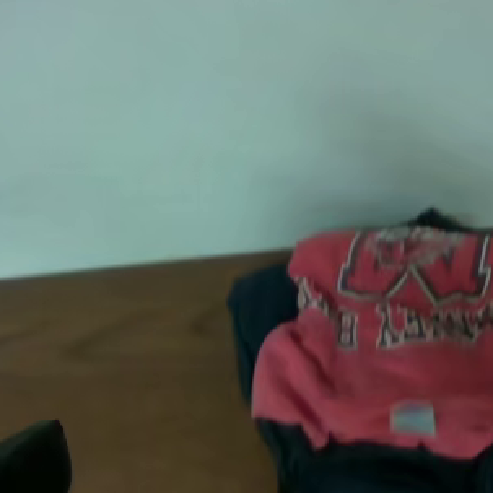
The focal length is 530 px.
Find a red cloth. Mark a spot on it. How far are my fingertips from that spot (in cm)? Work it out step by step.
Where the fingertips would meet: pixel (322, 461), depth ≈ 9.5 cm
Red cloth: pixel (402, 337), depth ≈ 44.7 cm
Ahead = object depth − fingertip depth = 44.7 − 9.5 = 35.2 cm
Right of the fingertips ≈ 6.7 cm
Down from the fingertips ≈ 2.4 cm
Straight-line distance = √(ahead² + right² + down²) = √(35.2² + 6.7² + 2.4²) = 35.9 cm
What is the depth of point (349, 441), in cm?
42.0
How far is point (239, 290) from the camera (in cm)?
51.4
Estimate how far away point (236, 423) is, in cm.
52.7
